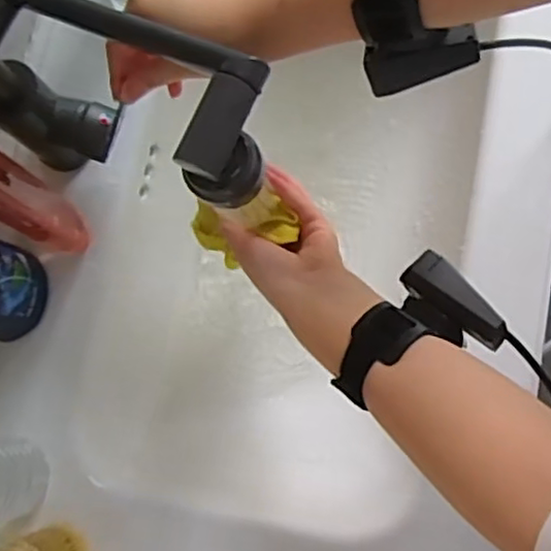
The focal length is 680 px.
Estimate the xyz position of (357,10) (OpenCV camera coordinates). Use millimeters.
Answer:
(45, -144, 363)

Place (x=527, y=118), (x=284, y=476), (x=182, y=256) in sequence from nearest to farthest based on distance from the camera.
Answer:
(x=527, y=118), (x=284, y=476), (x=182, y=256)

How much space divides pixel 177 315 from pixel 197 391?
7.8 centimetres

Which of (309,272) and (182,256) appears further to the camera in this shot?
(182,256)

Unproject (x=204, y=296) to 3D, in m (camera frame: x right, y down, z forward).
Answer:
(-0.068, 0.020, 0.676)

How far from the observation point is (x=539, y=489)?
0.293 meters

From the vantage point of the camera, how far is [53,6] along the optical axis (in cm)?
42.7

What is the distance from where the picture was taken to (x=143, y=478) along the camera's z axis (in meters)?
0.557

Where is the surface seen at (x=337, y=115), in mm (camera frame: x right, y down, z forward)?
(66, -167, 697)

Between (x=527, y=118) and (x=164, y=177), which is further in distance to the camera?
(x=164, y=177)

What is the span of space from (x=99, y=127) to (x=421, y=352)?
0.299 m

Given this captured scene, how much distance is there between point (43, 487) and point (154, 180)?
26.8 centimetres

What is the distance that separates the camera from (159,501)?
0.544 meters

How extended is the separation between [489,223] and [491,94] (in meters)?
0.105

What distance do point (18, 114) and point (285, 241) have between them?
0.209 metres

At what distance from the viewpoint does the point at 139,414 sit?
0.601 meters

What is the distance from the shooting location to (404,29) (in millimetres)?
365

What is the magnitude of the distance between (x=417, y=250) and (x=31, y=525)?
0.392m

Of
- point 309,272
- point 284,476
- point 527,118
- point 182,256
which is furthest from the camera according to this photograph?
point 182,256

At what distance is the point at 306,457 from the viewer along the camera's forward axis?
0.612 m

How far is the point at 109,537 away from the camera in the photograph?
540mm

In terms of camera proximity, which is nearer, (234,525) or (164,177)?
(234,525)

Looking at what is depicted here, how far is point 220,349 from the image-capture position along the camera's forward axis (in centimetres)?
66.2
